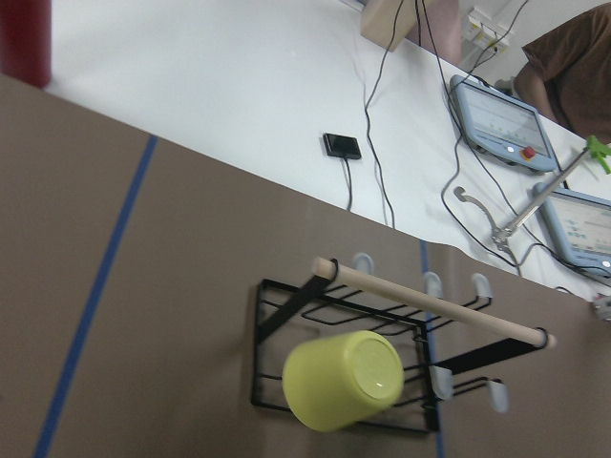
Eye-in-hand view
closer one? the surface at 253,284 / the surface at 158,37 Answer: The surface at 253,284
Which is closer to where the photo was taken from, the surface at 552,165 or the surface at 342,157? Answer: The surface at 342,157
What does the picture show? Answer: A yellow-green cup-like object lies by a black wire rack with a wooden bar on a brown surface marked with blue lines, with cables and two tablet-like control devices on a white surface behind.
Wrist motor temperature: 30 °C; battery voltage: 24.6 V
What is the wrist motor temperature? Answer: 30 °C.
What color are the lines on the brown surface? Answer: Blue.
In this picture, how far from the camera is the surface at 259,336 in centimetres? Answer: Roughly 46.9 cm
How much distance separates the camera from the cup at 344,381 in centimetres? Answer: Roughly 33.6 cm
